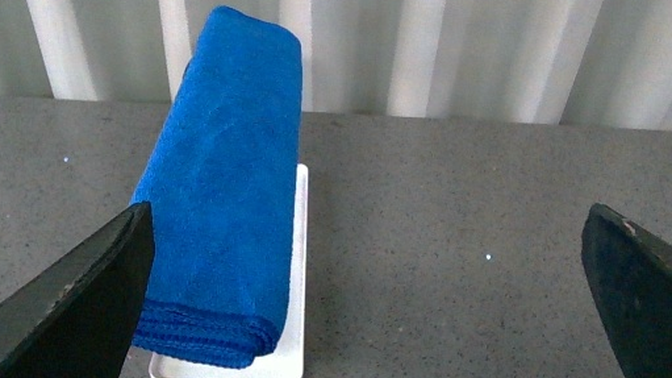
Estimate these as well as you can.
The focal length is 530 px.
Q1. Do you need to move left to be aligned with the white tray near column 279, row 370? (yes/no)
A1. Yes.

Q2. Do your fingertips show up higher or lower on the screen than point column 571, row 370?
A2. The fingertips are higher in the shot.

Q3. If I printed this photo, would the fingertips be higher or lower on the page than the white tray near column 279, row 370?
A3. The fingertips are higher in the photo.

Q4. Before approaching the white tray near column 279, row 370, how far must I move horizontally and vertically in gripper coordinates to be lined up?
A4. The gripper should go 3.4 centimeters left and 27.6 centimeters down.

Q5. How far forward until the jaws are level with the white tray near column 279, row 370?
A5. 15.5 centimeters in the pointing direction.

